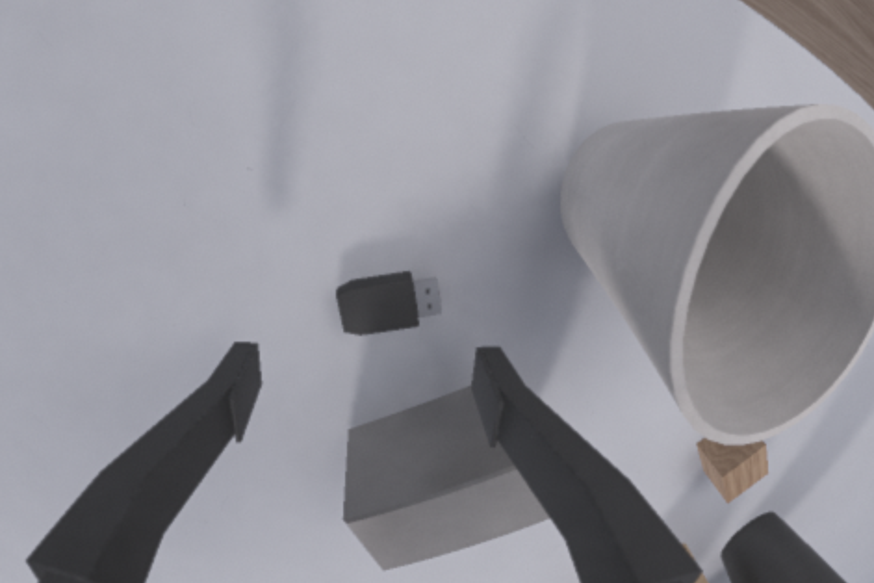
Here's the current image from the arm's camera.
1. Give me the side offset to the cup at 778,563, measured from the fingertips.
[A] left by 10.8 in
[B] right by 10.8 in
[B] right by 10.8 in
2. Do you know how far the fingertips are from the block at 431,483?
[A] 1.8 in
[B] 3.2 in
[A] 1.8 in
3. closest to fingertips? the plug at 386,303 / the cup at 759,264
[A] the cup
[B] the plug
[B] the plug
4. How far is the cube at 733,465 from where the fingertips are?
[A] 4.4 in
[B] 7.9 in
[B] 7.9 in
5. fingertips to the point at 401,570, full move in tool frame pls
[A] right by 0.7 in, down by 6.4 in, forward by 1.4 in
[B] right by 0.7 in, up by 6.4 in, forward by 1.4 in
[A] right by 0.7 in, down by 6.4 in, forward by 1.4 in
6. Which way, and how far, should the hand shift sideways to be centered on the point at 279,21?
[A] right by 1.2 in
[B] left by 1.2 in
[B] left by 1.2 in
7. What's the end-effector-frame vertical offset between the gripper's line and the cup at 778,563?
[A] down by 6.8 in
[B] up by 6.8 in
[A] down by 6.8 in
